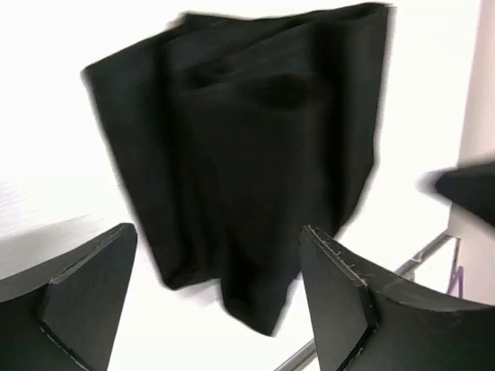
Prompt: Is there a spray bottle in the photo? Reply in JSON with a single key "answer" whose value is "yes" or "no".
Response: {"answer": "no"}

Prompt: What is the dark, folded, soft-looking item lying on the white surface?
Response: It is a piece of black cloth, possibly a garment.

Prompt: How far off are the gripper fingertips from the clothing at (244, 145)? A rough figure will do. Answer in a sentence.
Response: From the end effector fingertips to the clothing at (244, 145) it is 9 centimeters.

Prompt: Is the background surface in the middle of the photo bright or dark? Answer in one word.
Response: Bright

